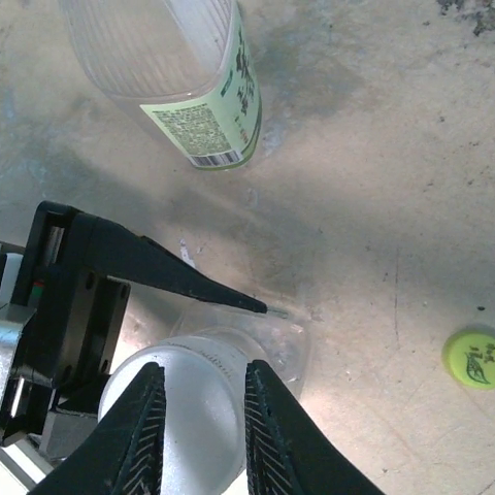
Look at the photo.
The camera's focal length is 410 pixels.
**Question:** what vertical direction in the picture gets the gripper away from the white bottle @ (170, 61), down or up?
**Answer:** down

**Question:** Is the white bottle @ (170, 61) located up or down from the yellow-green cap @ (477, 360), as seen in the picture?
**Answer:** up

**Question:** When the white bottle @ (170, 61) is moved to the yellow-green cap @ (477, 360), does it go right or left in the photo?
**Answer:** right

**Question:** Is 2 in forward too short, in the sense that the gripper's fingertips would stop short of the white bottle @ (170, 61)? Answer yes or no.
**Answer:** yes

